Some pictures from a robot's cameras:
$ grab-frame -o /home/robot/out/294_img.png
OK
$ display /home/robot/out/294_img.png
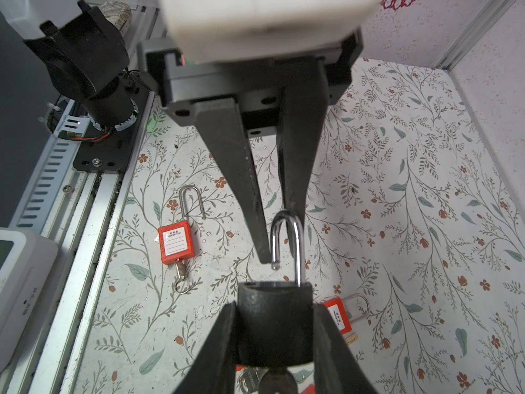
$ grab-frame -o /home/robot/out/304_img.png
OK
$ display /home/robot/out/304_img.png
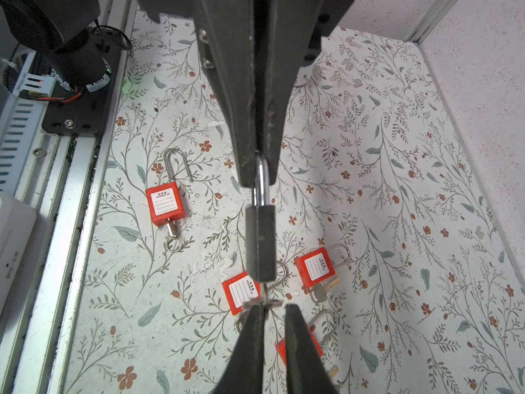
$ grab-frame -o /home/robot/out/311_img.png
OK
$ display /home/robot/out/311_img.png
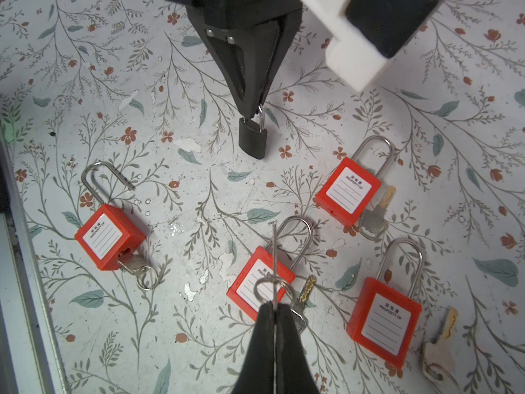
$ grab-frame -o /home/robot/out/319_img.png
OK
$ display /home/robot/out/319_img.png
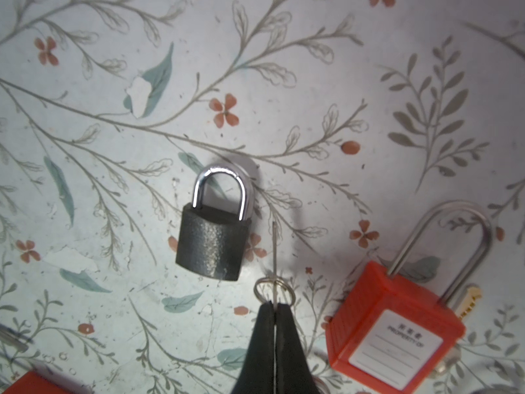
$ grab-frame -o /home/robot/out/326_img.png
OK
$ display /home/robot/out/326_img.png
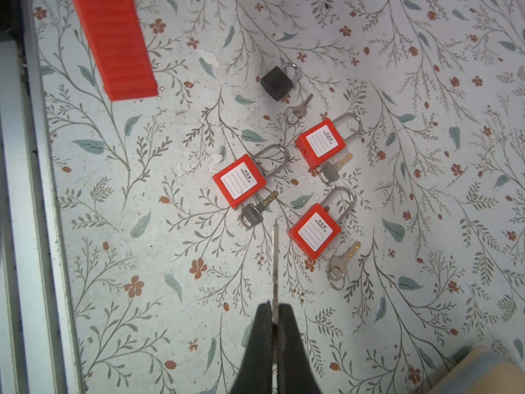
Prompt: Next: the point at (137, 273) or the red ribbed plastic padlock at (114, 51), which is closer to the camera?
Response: The red ribbed plastic padlock at (114, 51).

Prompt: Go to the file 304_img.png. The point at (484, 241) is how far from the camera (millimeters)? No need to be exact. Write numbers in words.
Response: Four hundred three millimetres.

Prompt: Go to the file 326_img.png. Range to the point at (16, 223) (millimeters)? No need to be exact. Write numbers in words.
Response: Two hundred thirty-five millimetres.

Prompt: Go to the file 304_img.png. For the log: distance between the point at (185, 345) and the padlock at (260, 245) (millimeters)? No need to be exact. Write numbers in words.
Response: Two hundred fifty-one millimetres.

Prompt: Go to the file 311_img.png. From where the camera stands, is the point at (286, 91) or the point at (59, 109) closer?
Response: The point at (286, 91).

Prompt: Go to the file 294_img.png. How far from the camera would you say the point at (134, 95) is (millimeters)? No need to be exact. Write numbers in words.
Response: Four hundred four millimetres.

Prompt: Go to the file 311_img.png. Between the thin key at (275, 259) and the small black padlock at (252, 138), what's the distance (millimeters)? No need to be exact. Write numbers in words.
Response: One hundred nine millimetres.

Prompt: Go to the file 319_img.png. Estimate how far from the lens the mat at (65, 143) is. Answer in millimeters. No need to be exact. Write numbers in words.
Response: One hundred sixteen millimetres.

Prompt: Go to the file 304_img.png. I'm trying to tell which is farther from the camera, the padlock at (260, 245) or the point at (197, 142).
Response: The point at (197, 142).

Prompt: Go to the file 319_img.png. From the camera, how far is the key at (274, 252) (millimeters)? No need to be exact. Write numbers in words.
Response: One hundred twelve millimetres.

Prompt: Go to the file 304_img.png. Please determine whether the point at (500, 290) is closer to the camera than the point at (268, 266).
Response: No.

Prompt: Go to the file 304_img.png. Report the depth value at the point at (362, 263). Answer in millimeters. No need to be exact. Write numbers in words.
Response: Three hundred forty-four millimetres.

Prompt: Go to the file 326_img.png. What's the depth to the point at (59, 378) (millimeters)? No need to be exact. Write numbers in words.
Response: Two hundred twenty-one millimetres.

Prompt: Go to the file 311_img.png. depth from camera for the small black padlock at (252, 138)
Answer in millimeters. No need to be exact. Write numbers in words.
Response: Two hundred twelve millimetres.

